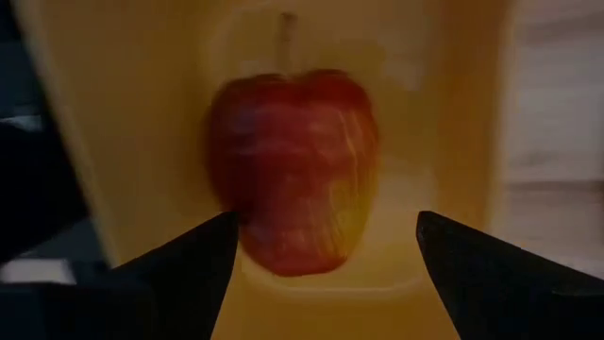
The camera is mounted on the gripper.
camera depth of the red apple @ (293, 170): 9.9 centimeters
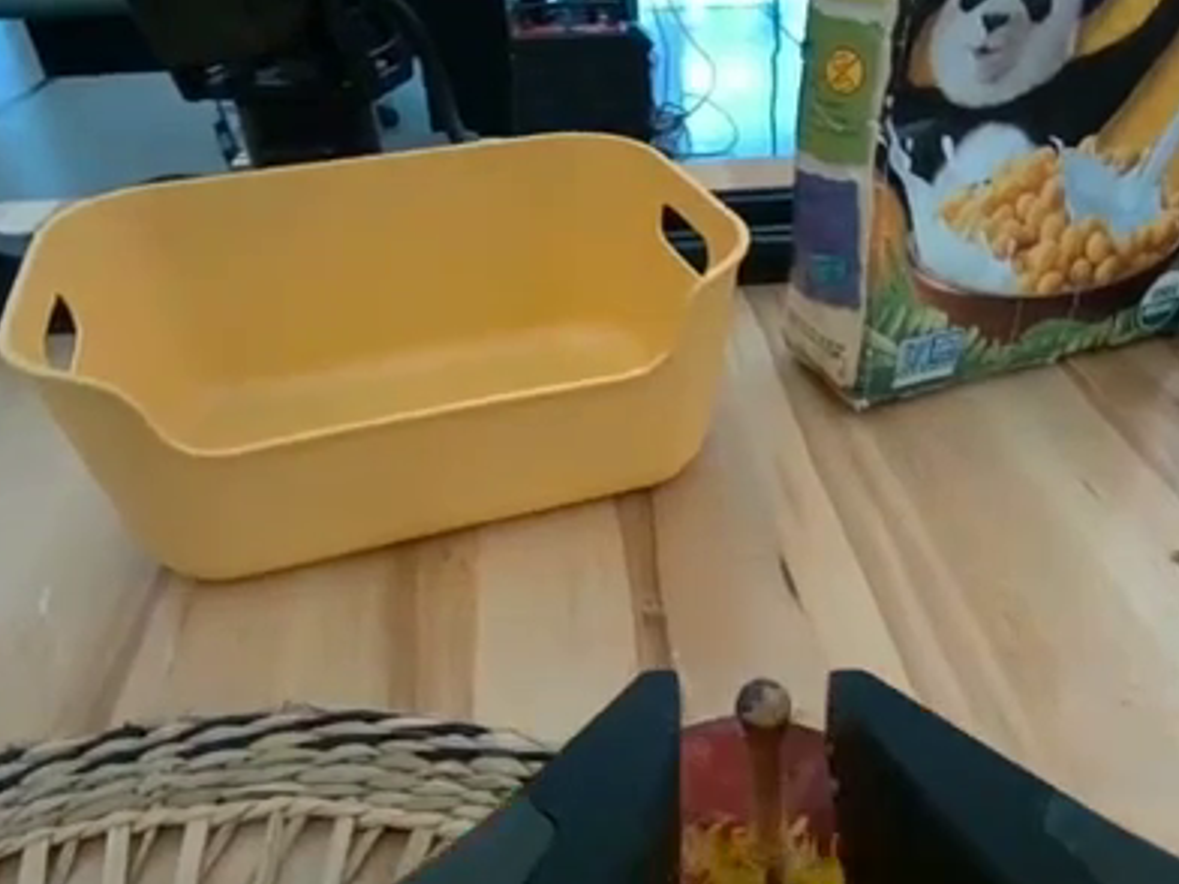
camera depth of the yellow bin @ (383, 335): 37.1 centimeters
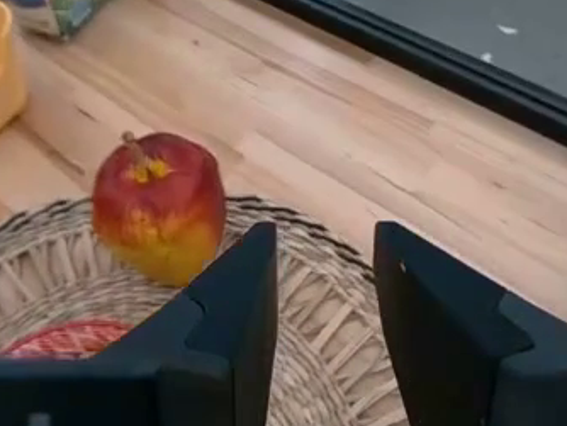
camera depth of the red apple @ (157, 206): 28.0 centimeters
